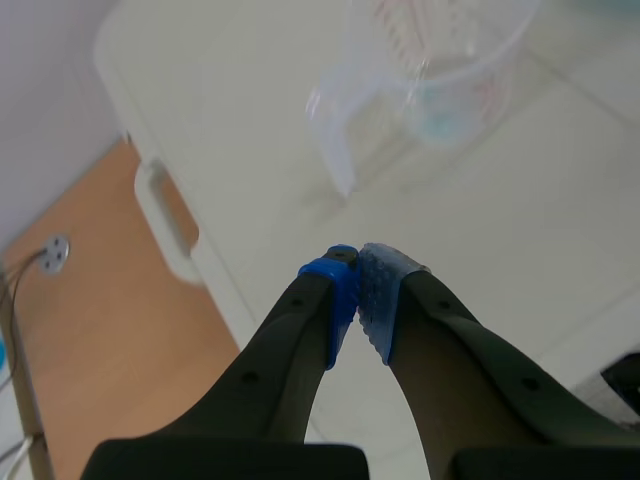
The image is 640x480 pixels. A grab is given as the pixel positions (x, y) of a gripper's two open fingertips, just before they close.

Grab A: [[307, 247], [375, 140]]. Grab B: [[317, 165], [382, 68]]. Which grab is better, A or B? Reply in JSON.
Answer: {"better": "B", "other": "slips"}

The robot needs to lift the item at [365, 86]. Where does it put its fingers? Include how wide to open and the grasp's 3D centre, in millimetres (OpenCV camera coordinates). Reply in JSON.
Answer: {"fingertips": [[308, 113], [382, 160]], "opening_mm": 64, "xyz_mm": [12, -70, 243]}

